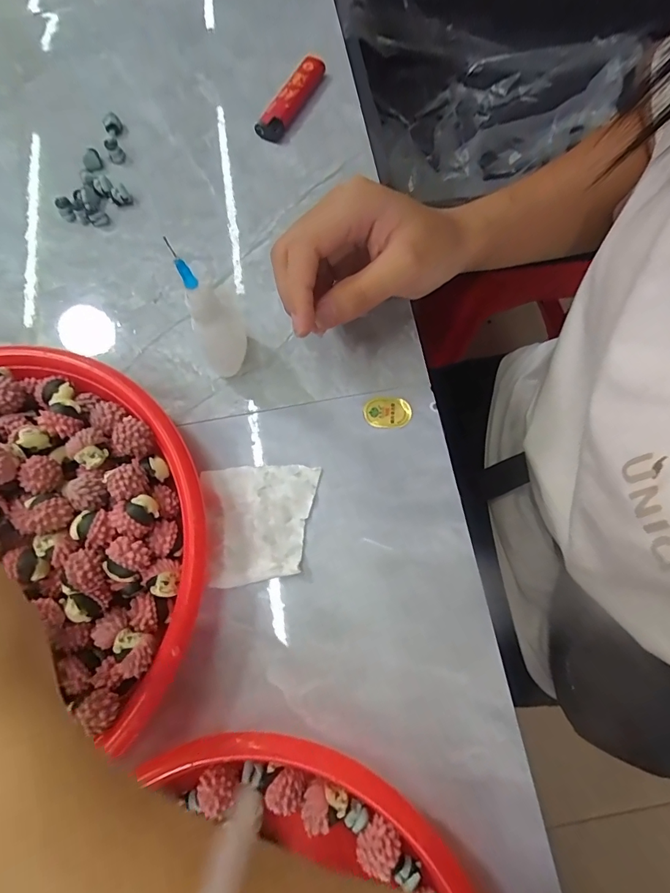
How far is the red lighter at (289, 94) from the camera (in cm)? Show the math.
Edge pixels: (319, 58), (262, 139)
Actual span ≈ 7.4 cm
Span in the image = sqrt((319 - 262)^2 + (139 - 58)^2) = 99 px
Focal length ≈ 430 px
Distance from the camera = focal length * actual span / span in the image = 430 * 7.4 / 99 = 32.1 cm
